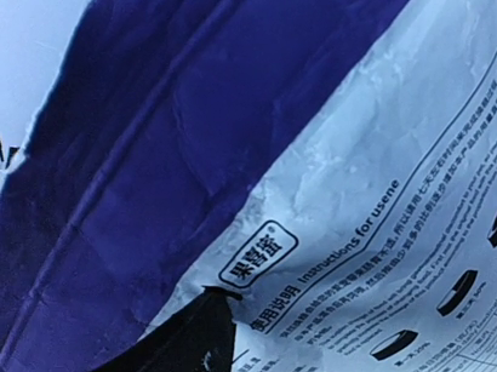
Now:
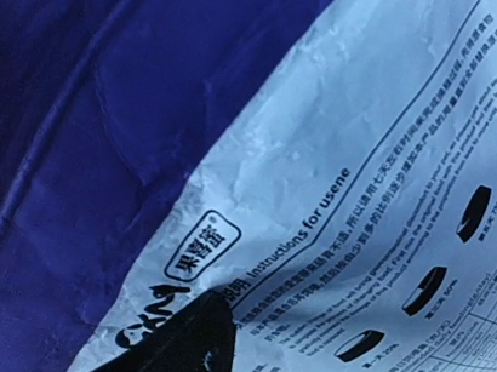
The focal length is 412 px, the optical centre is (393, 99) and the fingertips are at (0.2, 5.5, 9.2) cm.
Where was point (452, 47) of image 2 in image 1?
[490, 68]
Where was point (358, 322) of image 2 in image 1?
[395, 323]
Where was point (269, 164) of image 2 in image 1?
[329, 177]
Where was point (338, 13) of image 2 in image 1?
[393, 39]
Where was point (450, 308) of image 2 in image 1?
[478, 308]
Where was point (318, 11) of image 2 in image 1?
[375, 37]
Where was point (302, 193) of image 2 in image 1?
[357, 203]
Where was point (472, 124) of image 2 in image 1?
out of view
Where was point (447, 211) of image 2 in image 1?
[481, 218]
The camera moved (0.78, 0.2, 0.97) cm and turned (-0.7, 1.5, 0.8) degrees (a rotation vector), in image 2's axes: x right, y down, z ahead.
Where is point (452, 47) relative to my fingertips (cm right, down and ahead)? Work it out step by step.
In image 1: (490, 68)
Lens distortion: small
Corrected for the turn = (490, 68) rotated by (0.7, -1.5, -0.8) degrees = (478, 62)
Shift in x = 478 − 452 = 26 px
Pixels from centre = 478 − 393 = 85 px
Depth = (focal length × move right − pixels from centre × move ahead) ÷ shift = (412 × 0.78 − 85 × 0.97) ÷ 26 = (321.36 − 82.45) ÷ 26 = 238.91 ÷ 26 = 9.2 cm
Right of the camera = (x − centre x) × depth ÷ focal length = (452 − 393) × 9.2 ÷ 412 = 1.3 cm
Down from the camera = (y − centre y) × depth ÷ focal length = (47 − 99) × 9.2 ÷ 412 = -1.2 cm
From the fingertips = (right, down, depth) − fingertips = (1.3, -1.2, 9.2) − (0.2, 5.5, 9.2) = (1.1, -6.7, 0.0) cm
Would closing now pinch that exact spot? no
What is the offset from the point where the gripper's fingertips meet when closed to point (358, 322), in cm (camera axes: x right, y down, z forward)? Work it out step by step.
In image 1: (395, 323)
Lens distortion: too large to triangulate
Depth ≈ 10.3 cm
Right of the camera ≈ -1.0 cm
Down from the camera ≈ 6.2 cm
From the fingertips = (right, down, depth) − fingertips = (-1.0, 6.2, 10.3) − (0.2, 5.5, 9.2) = (-1.2, 0.7, 1.1) cm
Would closing now pinch that exact spot? maybe
